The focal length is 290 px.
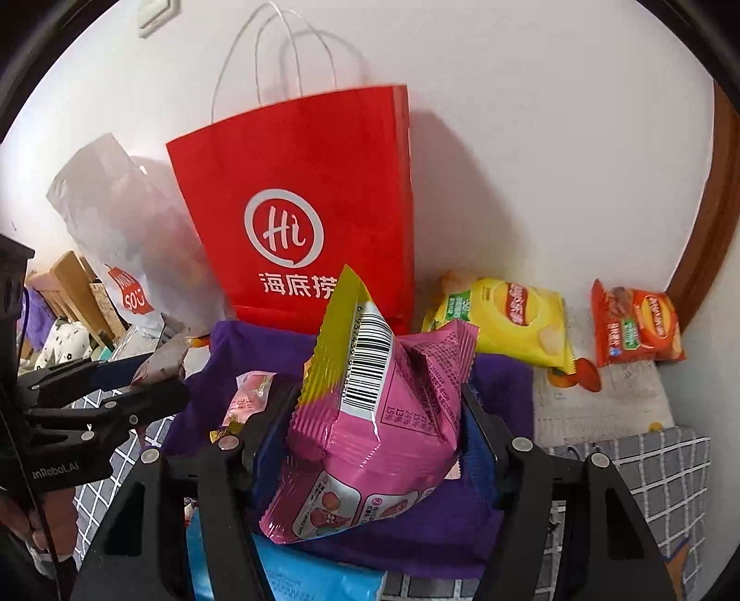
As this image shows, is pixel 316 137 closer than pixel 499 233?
Yes

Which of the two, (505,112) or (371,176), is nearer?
(371,176)

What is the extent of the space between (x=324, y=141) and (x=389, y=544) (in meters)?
0.315

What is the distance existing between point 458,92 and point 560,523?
426 millimetres

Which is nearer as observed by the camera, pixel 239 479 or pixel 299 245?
pixel 239 479

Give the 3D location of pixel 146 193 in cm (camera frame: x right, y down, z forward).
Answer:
(-28.4, -15.1, 24.3)

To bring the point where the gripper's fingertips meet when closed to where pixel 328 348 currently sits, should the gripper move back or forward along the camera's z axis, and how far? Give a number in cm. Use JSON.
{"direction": "back", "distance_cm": 2.9}

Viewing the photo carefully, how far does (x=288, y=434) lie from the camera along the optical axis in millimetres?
93

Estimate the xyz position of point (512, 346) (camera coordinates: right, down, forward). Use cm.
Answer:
(14.8, 3.4, 28.4)

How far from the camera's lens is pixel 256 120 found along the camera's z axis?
0.562 ft

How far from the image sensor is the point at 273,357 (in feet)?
1.032

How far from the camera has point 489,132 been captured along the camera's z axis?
0.244 m

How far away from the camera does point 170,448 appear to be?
0.210 meters

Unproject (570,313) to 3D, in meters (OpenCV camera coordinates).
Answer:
(0.290, -0.003, 0.356)

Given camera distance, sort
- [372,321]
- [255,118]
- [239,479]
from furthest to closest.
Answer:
[255,118] → [372,321] → [239,479]

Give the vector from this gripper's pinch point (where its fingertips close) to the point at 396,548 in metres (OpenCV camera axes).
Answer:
(0.015, 0.150, 0.041)

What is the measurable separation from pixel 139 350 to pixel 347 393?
472 mm

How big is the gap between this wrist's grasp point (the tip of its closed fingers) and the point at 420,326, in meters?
0.221

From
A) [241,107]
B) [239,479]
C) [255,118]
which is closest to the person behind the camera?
[239,479]

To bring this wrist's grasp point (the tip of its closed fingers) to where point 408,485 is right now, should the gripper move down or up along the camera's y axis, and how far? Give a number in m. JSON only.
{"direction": "down", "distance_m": 0.021}

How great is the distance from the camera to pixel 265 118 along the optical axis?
0.558 feet

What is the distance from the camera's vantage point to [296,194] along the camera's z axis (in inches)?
8.55

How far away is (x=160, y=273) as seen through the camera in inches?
10.90

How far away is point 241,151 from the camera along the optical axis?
19.3cm

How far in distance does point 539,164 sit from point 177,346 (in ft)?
1.217

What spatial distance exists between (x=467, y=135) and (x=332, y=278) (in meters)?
0.213

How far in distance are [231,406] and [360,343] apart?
234 millimetres
